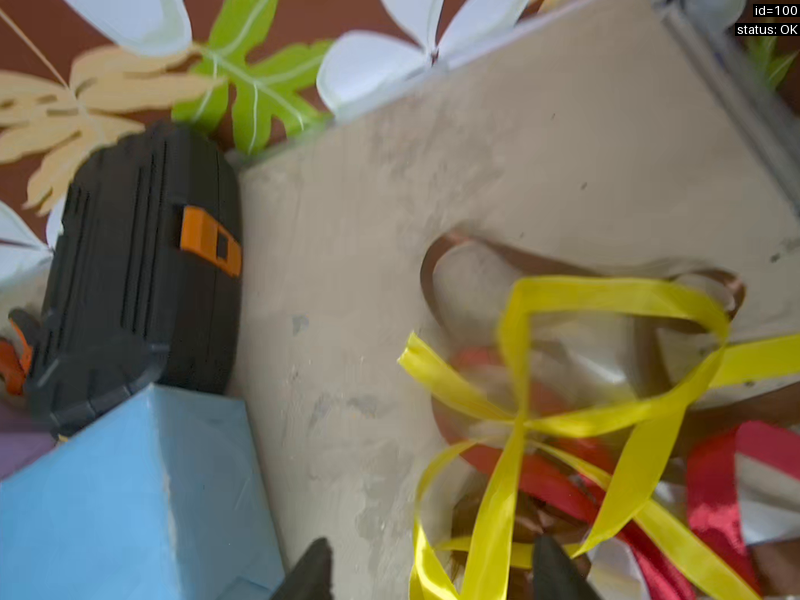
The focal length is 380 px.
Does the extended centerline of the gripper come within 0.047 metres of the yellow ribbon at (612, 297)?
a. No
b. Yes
a

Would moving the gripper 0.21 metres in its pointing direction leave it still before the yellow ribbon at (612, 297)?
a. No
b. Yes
a

